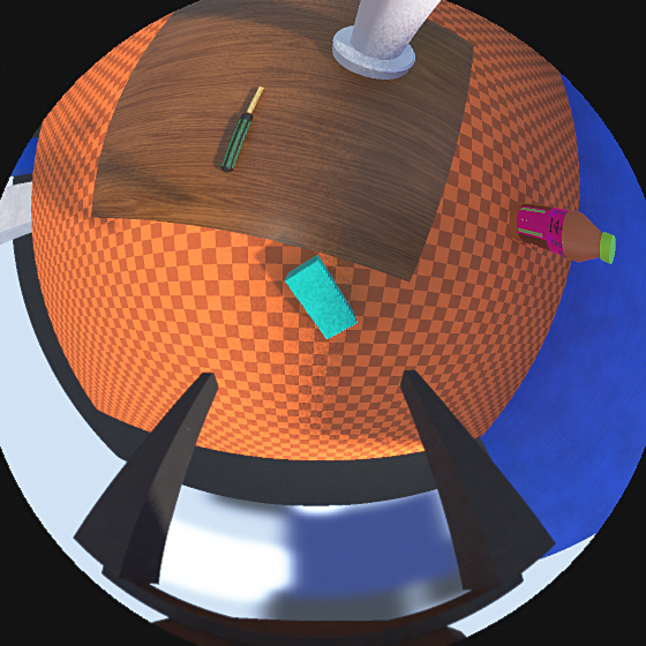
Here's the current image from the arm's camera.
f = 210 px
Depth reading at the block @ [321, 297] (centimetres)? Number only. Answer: 20.1
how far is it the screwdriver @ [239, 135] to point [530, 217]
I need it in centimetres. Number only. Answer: 33.2
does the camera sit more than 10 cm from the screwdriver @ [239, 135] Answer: Yes.
